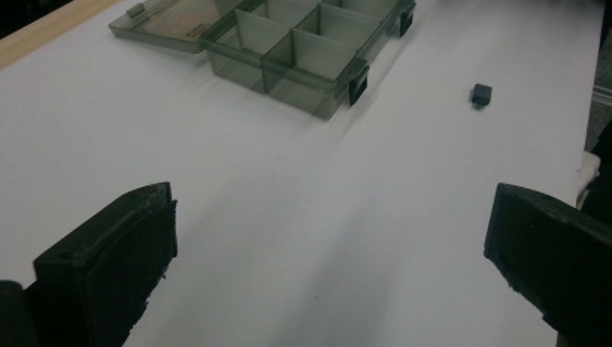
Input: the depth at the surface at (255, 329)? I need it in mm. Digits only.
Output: 190
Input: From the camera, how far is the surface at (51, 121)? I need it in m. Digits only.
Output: 0.279
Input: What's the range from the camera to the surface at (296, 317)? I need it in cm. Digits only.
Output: 19.3
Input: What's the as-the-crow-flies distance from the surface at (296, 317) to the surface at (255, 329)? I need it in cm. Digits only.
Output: 2.5
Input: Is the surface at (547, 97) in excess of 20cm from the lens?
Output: yes
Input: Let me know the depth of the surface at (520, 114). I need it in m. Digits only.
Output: 0.281
